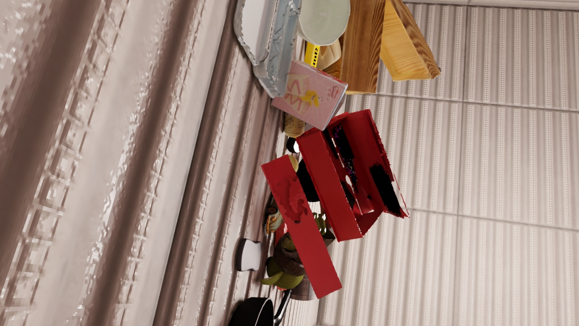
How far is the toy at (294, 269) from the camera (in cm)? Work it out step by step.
Opposite edges: (324, 214), (268, 285)
True span ≈ 16.6 cm
Apparent span = sqrt((324 - 268)^2 + (285 - 214)^2) = 90 px
Focal length ≈ 420 px
Depth = focal length * true span / apparent span = 420 * 16.6 / 90 = 77.5 cm
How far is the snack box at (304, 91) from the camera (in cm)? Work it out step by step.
Opposite edges: (287, 79), (339, 105)
True span ≈ 9.4 cm
Apparent span = sqrt((339 - 287)^2 + (105 - 79)^2) = 58 px
Depth = focal length * true span / apparent span = 420 * 9.4 / 58 = 68.1 cm
